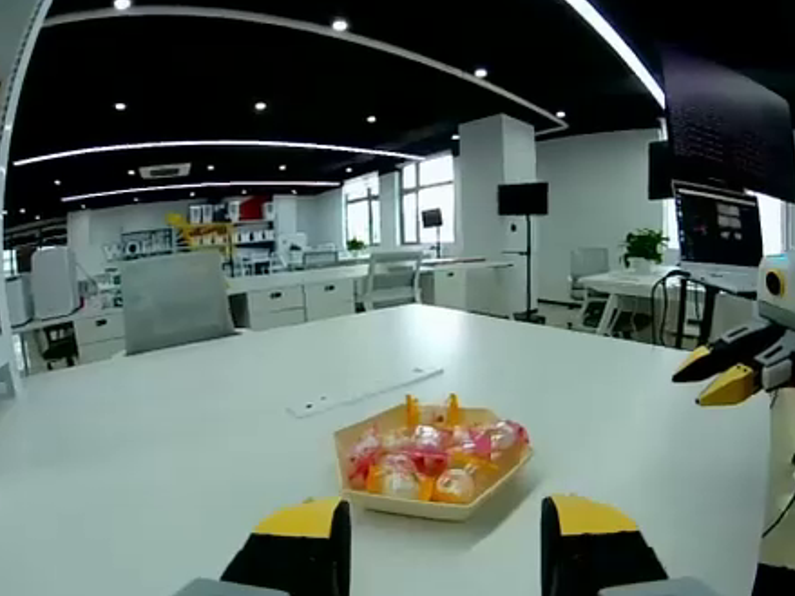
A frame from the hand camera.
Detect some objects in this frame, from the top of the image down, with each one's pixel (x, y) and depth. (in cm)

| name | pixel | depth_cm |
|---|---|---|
| black monitor | [660, 162] | 176.9 |
| black monitor | [513, 198] | 401.4 |
| black monitor | [716, 227] | 84.3 |
| green potted plant | [643, 247] | 266.6 |
| gray office chair | [584, 261] | 362.1 |
| gray office chair | [393, 278] | 298.1 |
| white drawer cabinet | [450, 290] | 338.8 |
| gray office chair | [176, 299] | 119.8 |
| white drawer cabinet | [323, 299] | 254.5 |
| white drawer cabinet | [263, 301] | 224.7 |
| white drawer cabinet | [292, 316] | 239.4 |
| wrapped lollipop | [453, 486] | 32.6 |

